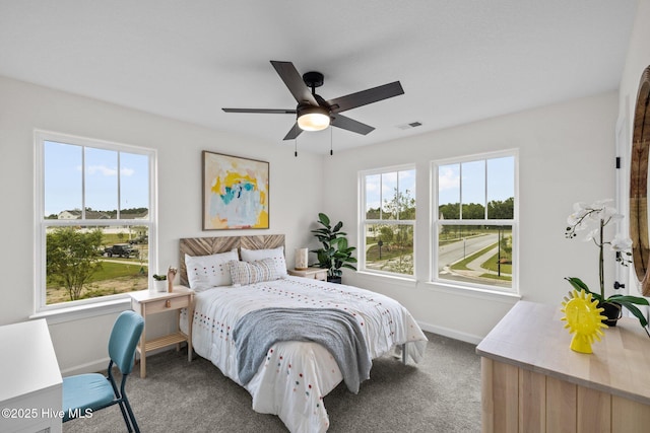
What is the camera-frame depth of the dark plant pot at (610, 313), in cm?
146.5
